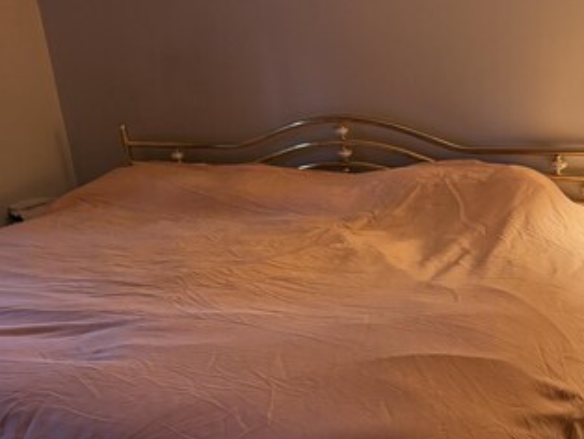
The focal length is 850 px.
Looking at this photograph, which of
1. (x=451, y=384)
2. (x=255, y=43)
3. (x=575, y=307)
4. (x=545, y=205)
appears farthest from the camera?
(x=255, y=43)

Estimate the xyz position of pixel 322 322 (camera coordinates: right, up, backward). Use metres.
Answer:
(0.06, -0.22, -1.87)

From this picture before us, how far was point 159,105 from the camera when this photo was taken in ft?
11.9

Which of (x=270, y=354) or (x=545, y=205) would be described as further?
(x=545, y=205)

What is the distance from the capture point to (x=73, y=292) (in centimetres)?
224

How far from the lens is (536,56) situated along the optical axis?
289 cm

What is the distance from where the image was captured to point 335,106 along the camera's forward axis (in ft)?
10.8

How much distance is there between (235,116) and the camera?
3492 mm

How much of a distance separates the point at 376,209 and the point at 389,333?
108cm

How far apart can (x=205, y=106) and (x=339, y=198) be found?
2.93 ft

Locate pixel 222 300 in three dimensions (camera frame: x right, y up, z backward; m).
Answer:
(-0.17, -0.20, -2.11)

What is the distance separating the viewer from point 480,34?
9.67ft

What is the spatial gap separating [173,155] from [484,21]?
1429mm

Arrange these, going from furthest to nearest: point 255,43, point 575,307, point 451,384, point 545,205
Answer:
1. point 255,43
2. point 545,205
3. point 575,307
4. point 451,384

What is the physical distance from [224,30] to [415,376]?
2161mm

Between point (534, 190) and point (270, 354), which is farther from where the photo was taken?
point (534, 190)

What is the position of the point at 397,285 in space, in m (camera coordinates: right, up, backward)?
(0.26, -0.16, -2.15)

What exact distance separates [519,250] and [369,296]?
0.55 m

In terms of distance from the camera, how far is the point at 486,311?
1890 mm

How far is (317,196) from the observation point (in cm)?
297

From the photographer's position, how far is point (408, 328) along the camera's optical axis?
1.79 metres

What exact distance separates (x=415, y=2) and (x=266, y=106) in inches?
28.6

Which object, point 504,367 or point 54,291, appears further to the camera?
point 54,291
